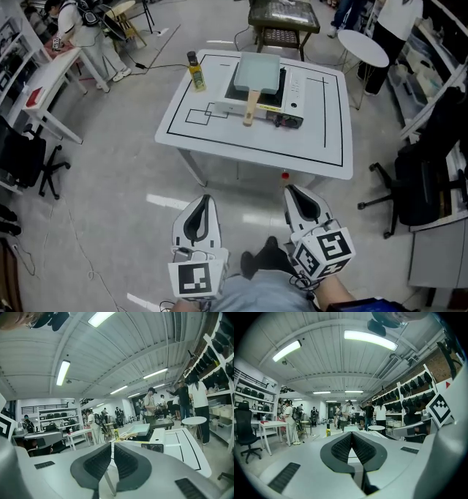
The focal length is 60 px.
**Question:** The surface at (115, 381) is how far from the camera in meters?
**Answer:** 3.78 m

**Question:** Camera-to-surface at (83, 391) range in meters?
**Answer:** 3.94 m

**Question:** The stove at (156, 440) — depth in meters?
**Answer:** 0.38 m

**Question:** From the viewpoint of this shot, is the surface at (72, 435) under 0.79 m away? Write 1 for yes and 0 for no.
**Answer:** 0

**Question:** Measure the surface at (150, 418) to the stove at (156, 440), straight line. In meters, please.
**Answer:** 1.76 m

**Question:** Need depth of the surface at (163, 359) from the camera. In meters, please.
**Answer:** 2.38 m

**Question:** Range to the surface at (138, 358) in meters?
**Answer:** 2.01 m

